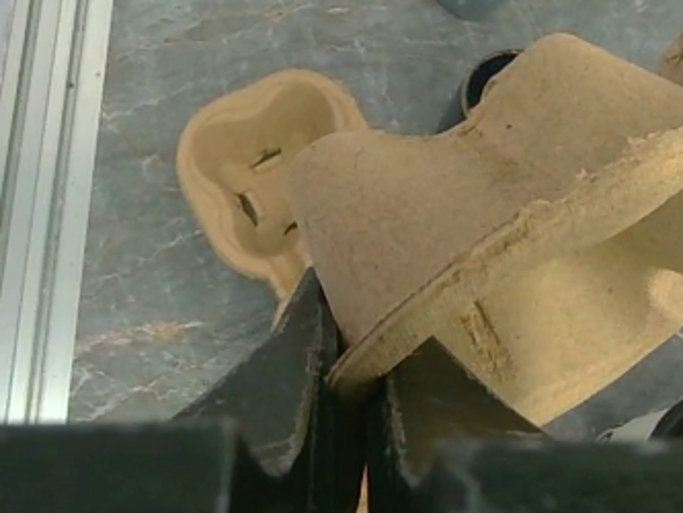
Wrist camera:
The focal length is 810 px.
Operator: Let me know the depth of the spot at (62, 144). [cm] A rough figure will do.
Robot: around 49cm
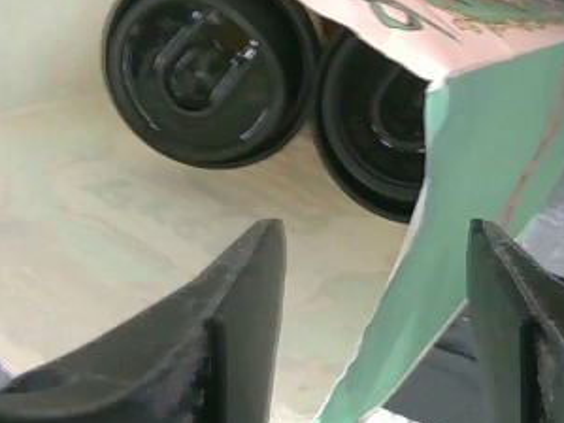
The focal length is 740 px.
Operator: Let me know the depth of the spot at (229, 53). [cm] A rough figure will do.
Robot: around 28cm
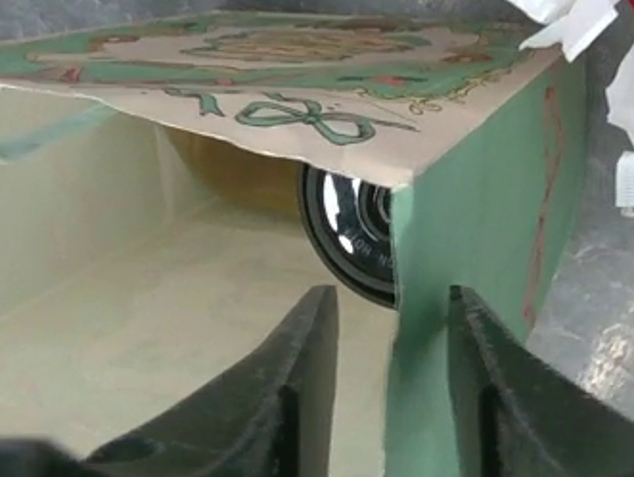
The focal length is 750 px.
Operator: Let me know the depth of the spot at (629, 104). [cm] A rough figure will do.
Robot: around 15cm
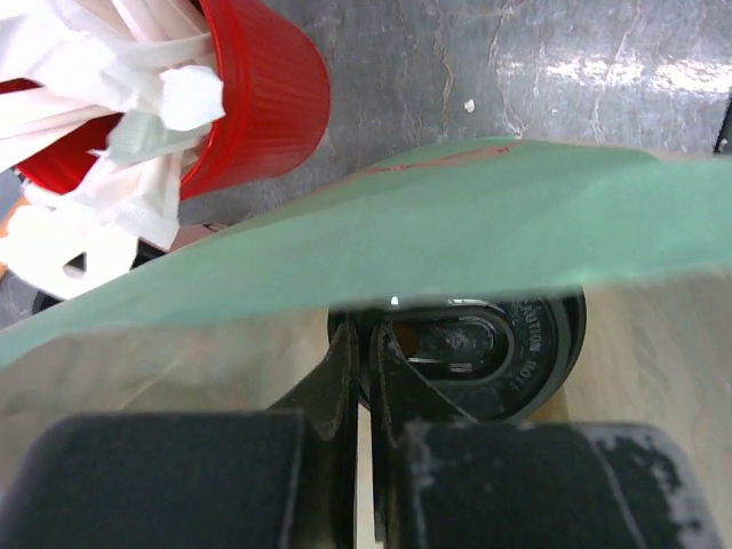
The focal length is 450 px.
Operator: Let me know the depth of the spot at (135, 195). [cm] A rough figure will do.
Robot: around 12cm
